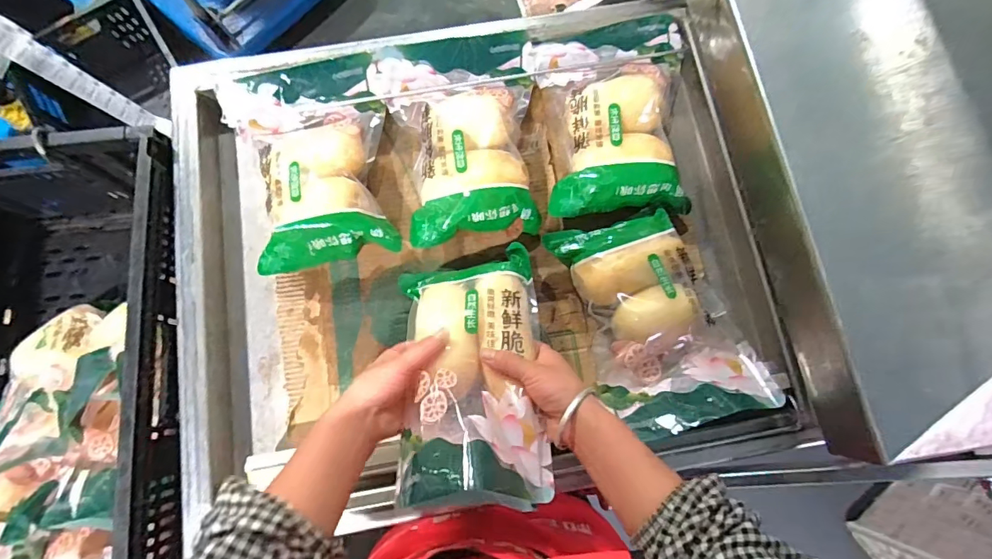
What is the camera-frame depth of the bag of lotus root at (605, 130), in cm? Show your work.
Opposite edges: (618, 65), (618, 211)
Real size across the line of sight: about 18.7 cm
Size in the image = 211 - 65 = 146 px
Focal length: about 470 px
Depth = focal length * real size / size in the image = 470 * 18.7 / 146 = 60.2 cm
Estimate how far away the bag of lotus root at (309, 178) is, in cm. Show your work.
Opposite edges: (266, 83), (304, 270)
Real size across the line of sight: about 23.9 cm
Size in the image = sqrt((304 - 266)^2 + (270 - 83)^2) = 191 px
Depth = focal length * real size / size in the image = 470 * 23.9 / 191 = 58.8 cm
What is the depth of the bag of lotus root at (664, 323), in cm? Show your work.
Opposite edges: (628, 219), (705, 423)
Real size across the line of sight: about 24.9 cm
Size in the image = sqrt((705 - 628)^2 + (423 - 219)^2) = 218 px
Depth = focal length * real size / size in the image = 470 * 24.9 / 218 = 53.7 cm
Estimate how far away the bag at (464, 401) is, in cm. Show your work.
Opposite edges: (516, 241), (519, 510)
Real size across the line of sight: about 27.7 cm
Size in the image = sqrt((519 - 516)^2 + (510 - 241)^2) = 269 px
Depth = focal length * real size / size in the image = 470 * 27.7 / 269 = 48.4 cm
